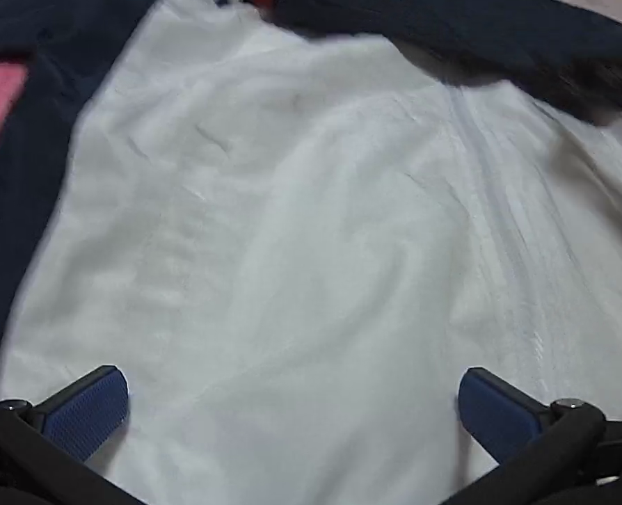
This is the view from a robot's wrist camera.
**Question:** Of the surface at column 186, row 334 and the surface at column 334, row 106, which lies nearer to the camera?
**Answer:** Should be the surface at column 186, row 334.

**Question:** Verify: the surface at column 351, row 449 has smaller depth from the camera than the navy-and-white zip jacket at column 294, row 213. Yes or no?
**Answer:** yes

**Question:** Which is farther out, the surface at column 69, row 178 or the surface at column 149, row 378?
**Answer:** The surface at column 69, row 178, by depth.

